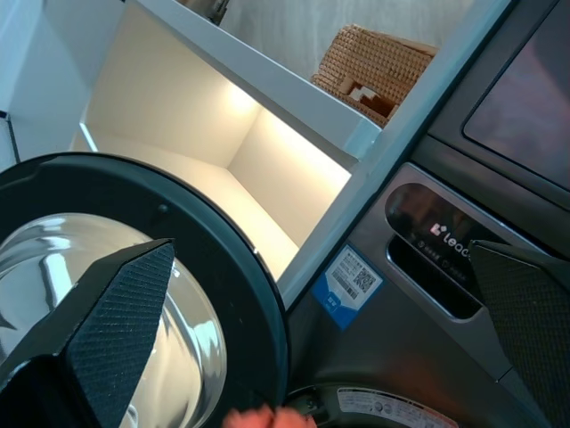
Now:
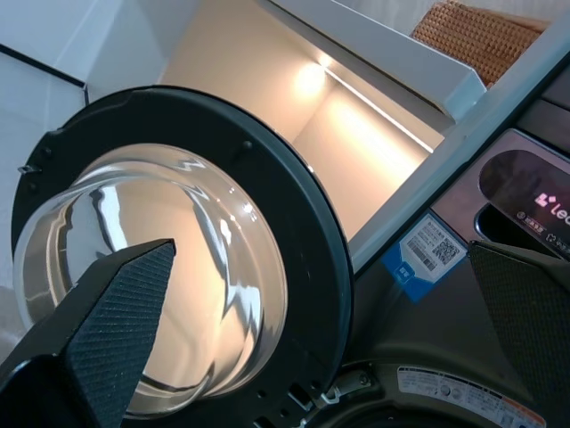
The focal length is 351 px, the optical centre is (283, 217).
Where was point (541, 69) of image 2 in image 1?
[423, 109]
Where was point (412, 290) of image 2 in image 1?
[340, 318]
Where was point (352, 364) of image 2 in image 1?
[297, 391]
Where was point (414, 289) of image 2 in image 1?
[342, 317]
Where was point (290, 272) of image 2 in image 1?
[224, 322]
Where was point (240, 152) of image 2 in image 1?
[157, 215]
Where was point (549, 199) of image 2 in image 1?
[441, 228]
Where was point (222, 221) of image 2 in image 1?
hidden
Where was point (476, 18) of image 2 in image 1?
[377, 43]
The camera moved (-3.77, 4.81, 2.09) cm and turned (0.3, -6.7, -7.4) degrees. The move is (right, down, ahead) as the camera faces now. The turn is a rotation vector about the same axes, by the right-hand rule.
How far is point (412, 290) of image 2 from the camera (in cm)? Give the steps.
Match in image 1: (340, 318)
Lens distortion: small
With the camera's turn undone = (340, 318) rotated by (-0.3, 6.7, 7.4) degrees = (369, 332)
Disparity in x = 369 − 412 = -43 px
Pixels from centre = 369 − 283 = 86 px
Depth = (focal length × move right − pixels from centre × move ahead) ÷ disparity = (351 × (-3.77) − 86 × 2.09) ÷ (-43) = (-1323.27 − 179.74) ÷ (-43) = -1503.01 ÷ (-43) = 35.0 cm
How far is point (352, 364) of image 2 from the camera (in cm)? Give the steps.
Match in image 1: (297, 391)
Lens distortion: small
With the camera's turn undone = (297, 391) rotated by (-0.3, 6.7, 7.4) degrees = (315, 398)
Disparity in x = 315 − 352 = -37 px
Pixels from centre = 315 − 283 = 32 px
Depth = (focal length × move right − pixels from centre × move ahead) ÷ disparity = (351 × (-3.77) − 32 × 2.09) ÷ (-37) = (-1323.27 − 66.88) ÷ (-37) = -1390.15 ÷ (-37) = 37.6 cm
